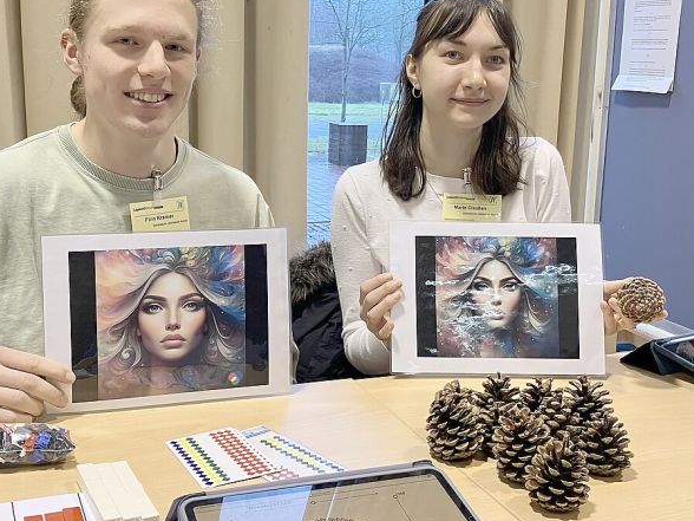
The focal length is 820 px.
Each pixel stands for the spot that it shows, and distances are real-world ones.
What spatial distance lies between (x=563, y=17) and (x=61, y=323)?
2.25 m

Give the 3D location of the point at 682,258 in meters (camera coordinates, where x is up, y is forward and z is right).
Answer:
(0.01, 2.60, 1.07)

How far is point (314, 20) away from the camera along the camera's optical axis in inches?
112

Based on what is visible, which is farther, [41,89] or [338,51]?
[338,51]

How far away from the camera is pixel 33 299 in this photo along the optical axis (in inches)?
56.3

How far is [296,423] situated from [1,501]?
433 millimetres

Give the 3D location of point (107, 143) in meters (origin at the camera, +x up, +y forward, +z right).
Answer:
(0.21, 1.49, -0.44)

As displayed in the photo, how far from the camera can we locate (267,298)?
1.35 metres

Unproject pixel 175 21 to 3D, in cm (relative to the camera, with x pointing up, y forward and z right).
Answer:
(42, 143, -30)

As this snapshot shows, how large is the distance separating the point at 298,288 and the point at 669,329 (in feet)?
4.37

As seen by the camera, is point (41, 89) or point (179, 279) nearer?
point (179, 279)

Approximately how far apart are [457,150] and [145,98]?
0.75m

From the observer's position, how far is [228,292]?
4.36 ft

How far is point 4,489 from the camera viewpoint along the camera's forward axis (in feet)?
3.43

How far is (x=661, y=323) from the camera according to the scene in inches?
107

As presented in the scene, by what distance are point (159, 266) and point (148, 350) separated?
133 mm

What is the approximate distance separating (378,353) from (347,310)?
0.18 m

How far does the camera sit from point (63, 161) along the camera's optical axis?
4.88 ft

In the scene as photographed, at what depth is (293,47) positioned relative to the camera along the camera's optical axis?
2.56 metres

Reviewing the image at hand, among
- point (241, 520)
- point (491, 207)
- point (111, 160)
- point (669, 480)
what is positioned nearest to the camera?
point (241, 520)

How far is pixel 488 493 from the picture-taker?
1.09 metres

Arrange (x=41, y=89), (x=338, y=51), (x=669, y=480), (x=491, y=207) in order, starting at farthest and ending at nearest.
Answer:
(x=338, y=51) → (x=41, y=89) → (x=491, y=207) → (x=669, y=480)

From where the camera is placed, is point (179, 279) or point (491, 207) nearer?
point (179, 279)
